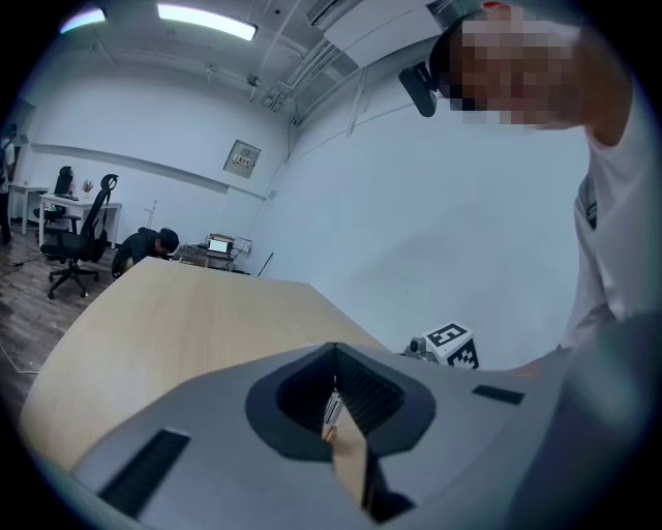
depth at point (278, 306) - 65.6 centimeters.
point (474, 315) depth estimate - 40.7 centimeters.
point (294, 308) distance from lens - 69.4 centimeters.
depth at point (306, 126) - 208.2 centimeters.
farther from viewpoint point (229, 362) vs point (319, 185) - Point (319, 185).
